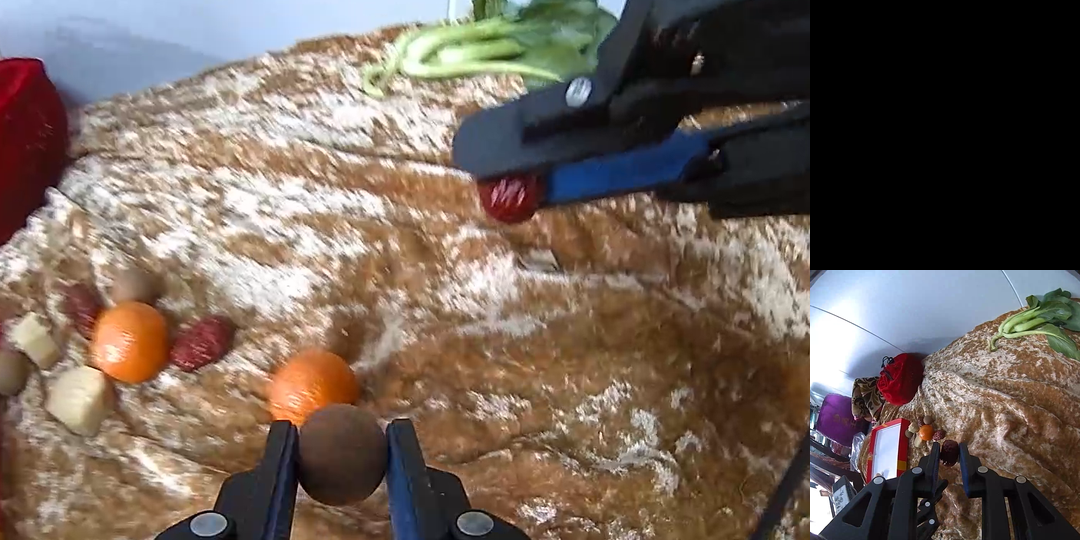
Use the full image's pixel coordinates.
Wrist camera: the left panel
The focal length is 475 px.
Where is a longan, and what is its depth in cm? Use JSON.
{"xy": [342, 455], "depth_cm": 10.6}
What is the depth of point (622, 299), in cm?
21.4
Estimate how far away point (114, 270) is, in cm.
23.5
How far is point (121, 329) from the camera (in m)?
0.20
